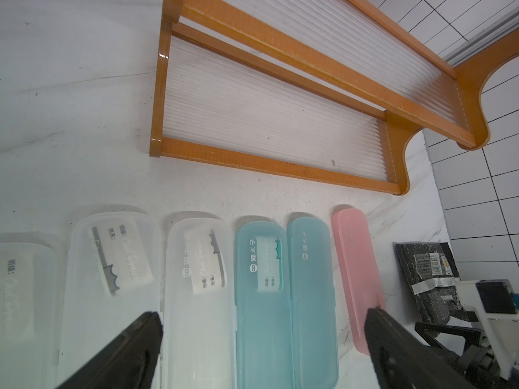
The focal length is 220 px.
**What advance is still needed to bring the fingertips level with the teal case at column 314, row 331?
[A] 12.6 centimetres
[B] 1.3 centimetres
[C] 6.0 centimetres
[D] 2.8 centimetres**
[A]

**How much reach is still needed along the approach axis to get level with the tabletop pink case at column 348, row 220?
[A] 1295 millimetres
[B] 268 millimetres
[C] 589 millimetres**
[B]

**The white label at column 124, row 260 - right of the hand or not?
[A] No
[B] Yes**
[A]

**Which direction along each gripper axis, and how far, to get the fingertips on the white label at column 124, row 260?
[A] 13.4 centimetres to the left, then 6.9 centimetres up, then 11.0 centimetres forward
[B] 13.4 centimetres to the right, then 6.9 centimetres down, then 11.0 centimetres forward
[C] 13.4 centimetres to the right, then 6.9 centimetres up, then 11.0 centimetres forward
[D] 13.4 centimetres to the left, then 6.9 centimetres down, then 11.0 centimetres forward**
[D]

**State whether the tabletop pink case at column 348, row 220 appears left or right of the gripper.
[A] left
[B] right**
[B]

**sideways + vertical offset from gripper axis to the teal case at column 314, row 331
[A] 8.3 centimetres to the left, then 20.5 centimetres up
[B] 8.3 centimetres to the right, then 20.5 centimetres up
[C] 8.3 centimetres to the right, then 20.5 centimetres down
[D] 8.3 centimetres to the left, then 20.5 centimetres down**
[C]

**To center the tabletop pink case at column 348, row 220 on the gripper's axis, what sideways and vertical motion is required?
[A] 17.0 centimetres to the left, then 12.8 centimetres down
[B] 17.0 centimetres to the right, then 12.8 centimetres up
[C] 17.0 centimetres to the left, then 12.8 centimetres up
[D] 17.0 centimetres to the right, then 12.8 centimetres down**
[D]

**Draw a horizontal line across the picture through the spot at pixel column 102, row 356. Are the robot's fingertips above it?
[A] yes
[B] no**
[A]

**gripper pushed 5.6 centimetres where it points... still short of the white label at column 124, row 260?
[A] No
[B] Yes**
[B]

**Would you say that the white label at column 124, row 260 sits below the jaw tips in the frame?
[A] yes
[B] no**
[B]

